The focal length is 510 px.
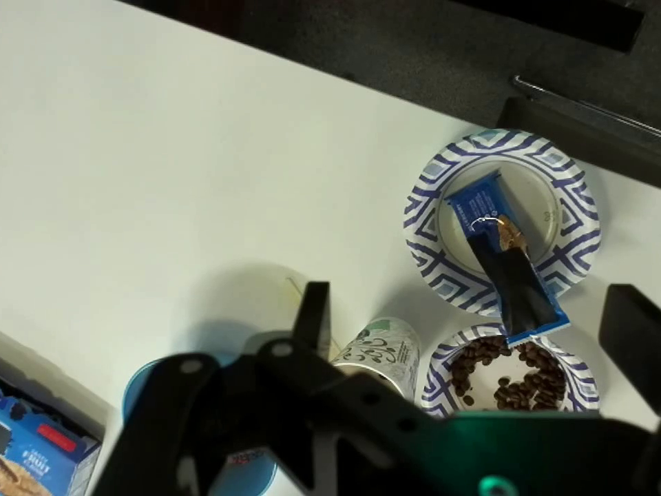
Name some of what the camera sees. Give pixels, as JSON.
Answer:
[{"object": "blue bowl", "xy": [249, 476]}]

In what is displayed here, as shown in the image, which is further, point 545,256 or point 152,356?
point 152,356

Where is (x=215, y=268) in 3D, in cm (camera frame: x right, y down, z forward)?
(-11.7, 2.1, 52.9)

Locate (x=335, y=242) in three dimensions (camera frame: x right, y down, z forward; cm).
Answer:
(0.5, -0.5, 47.6)

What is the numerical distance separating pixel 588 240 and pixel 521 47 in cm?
86.0

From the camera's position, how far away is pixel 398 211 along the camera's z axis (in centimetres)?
44.8

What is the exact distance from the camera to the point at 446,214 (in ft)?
1.41

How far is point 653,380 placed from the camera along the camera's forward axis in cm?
12.6

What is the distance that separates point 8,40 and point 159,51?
0.575 ft

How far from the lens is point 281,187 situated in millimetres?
479

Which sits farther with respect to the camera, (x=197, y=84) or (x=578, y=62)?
(x=578, y=62)

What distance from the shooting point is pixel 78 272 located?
593 millimetres

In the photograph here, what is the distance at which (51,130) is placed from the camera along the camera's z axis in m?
0.55

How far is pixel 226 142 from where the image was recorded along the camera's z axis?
19.05 inches

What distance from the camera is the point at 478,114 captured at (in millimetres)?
1157

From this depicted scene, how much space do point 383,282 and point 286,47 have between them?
970 mm

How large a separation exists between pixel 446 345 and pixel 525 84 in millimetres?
875

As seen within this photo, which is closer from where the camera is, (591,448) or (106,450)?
(591,448)
